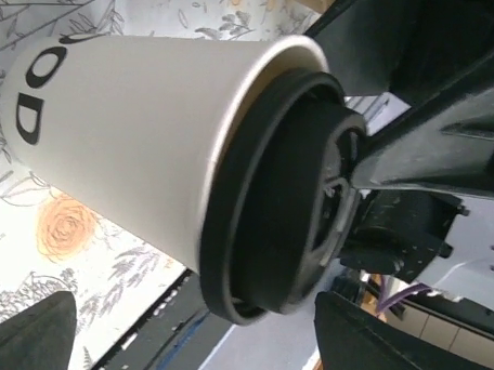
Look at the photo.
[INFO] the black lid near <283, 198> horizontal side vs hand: Right
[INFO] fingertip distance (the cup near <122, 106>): 6.4 centimetres
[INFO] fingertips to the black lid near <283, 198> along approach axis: 0.9 centimetres
